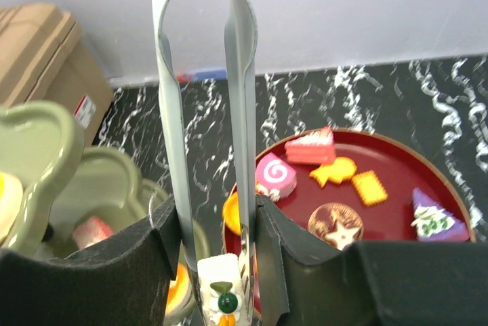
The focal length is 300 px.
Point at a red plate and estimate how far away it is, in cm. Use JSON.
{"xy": [405, 172], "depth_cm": 41.7}
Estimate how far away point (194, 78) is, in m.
0.628
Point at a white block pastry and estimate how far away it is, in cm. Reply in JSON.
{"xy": [224, 301], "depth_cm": 12.1}
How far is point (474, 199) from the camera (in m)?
0.382
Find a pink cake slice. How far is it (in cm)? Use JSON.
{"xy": [276, 176], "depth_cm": 41.9}
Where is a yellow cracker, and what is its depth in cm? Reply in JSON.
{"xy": [369, 188], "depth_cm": 40.5}
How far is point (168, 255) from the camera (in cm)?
10.1
